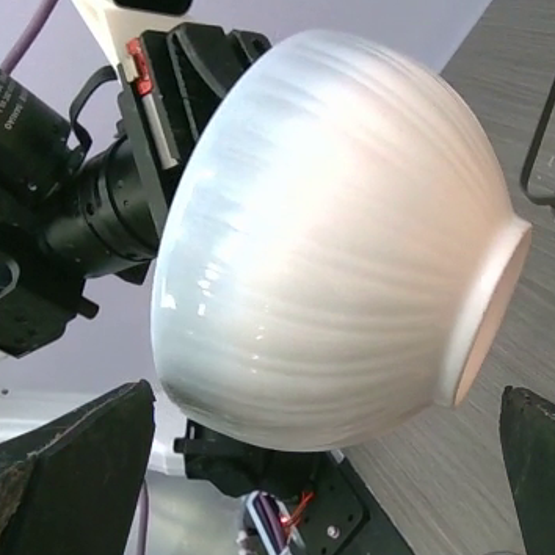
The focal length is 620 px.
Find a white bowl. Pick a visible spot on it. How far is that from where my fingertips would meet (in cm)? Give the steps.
Where the fingertips would meet: at (321, 399), depth ≈ 14.9 cm
White bowl: at (347, 240), depth ≈ 12.5 cm
Forward = object depth - fingertip depth = 12.5 - 14.9 = -2.4 cm
Right of the fingertips ≈ 0.6 cm
Down from the fingertips ≈ -3.5 cm
Total distance = sqrt(forward^2 + right^2 + down^2) = sqrt((-2.4)^2 + 0.6^2 + (-3.5)^2) = 4.3 cm
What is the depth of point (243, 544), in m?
0.627
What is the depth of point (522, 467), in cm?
13.0
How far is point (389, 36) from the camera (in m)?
0.755
